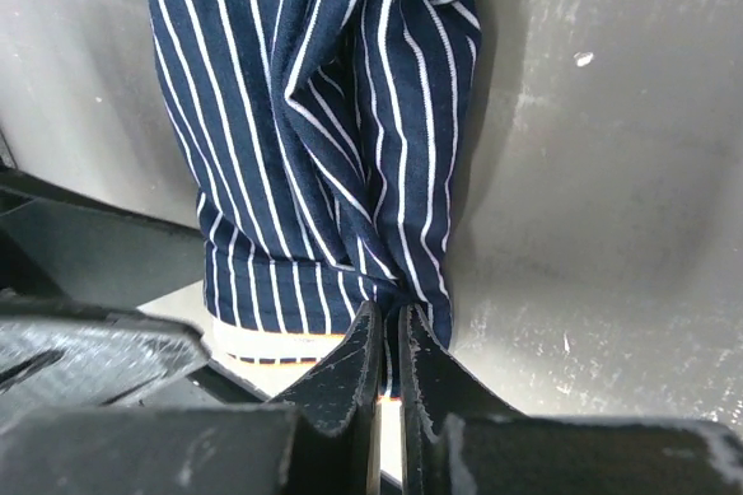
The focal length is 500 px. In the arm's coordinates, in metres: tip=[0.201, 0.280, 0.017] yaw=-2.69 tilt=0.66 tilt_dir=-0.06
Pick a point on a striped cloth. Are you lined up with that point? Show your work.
Striped cloth: at (314, 54)
Where the gripper would land if it went straight down: (411, 295)
Error right in the image ≈ -0.011 m
Error up in the image ≈ 0.074 m
Image right, in the arm's axes = (cos(yaw), sin(yaw)) = (cos(-2.69), sin(-2.69)) = (-0.900, -0.436)
Image up, in the arm's axes = (-sin(yaw), cos(yaw)) = (0.436, -0.900)
Move = error right × image right + error up × image up = -0.011 × (-0.900, -0.436) + 0.074 × (0.436, -0.900) = (0.042, -0.062) m
Target = tip + move = (0.201, 0.280) + (0.042, -0.062) = (0.243, 0.218) m
Length of the move = √(0.042² + (-0.062)²) = 0.075 m
Lined up (within 0.02 m)? 0.075 ≥ 0.02, so no
